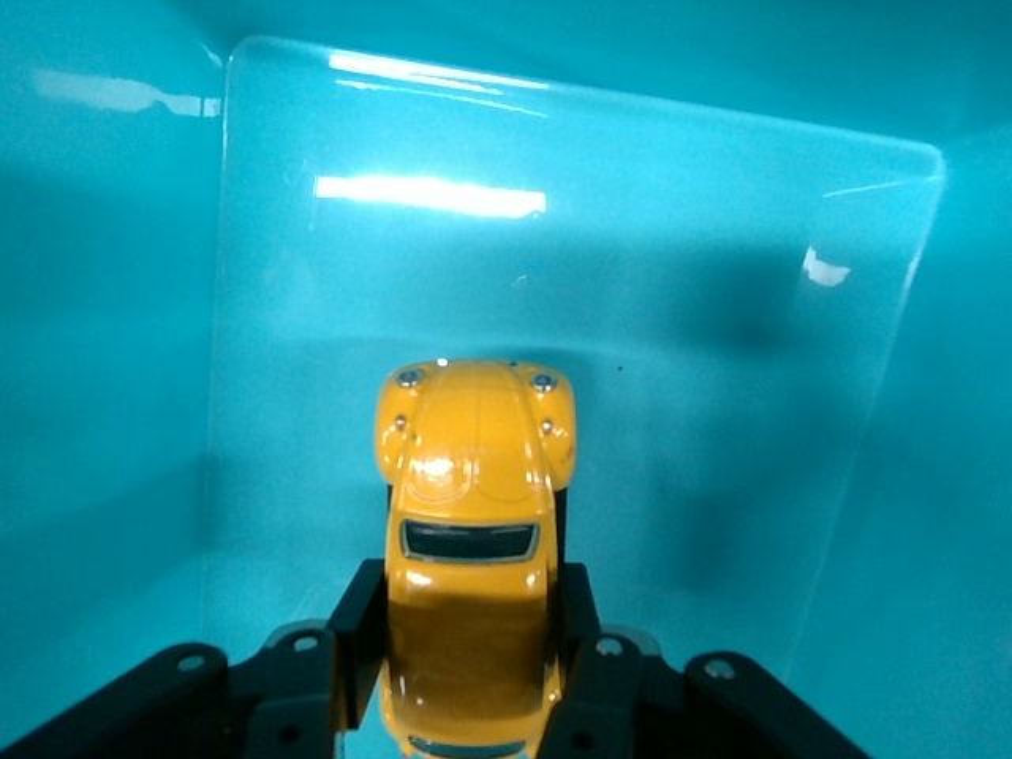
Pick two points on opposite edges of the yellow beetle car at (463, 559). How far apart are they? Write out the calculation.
Physical size: about 3.8 cm
Opposite edges: (386, 559), (558, 559)
Size in the image = 558 - 386 = 172 px
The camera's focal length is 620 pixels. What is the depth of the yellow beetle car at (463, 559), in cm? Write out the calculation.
Distance = focal length * physical size / size in the image = 620 * 3.8 / 172 = 13.7 cm
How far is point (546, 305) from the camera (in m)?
0.20
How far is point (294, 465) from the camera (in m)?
0.22
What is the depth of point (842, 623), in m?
0.20
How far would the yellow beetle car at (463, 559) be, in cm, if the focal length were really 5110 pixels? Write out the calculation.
Distance = focal length * physical size / size in the image = 5110 * 3.8 / 172 = 112.9 cm
